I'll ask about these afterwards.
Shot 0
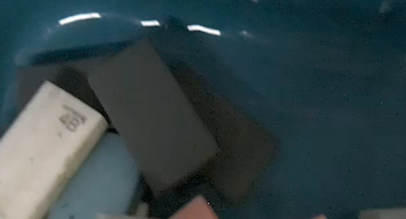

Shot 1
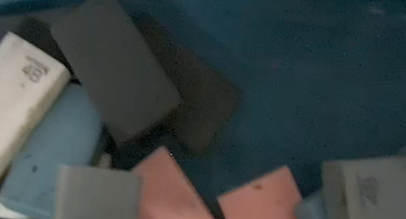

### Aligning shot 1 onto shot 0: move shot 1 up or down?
down

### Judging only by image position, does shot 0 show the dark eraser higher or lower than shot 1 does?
lower

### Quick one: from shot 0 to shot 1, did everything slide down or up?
up

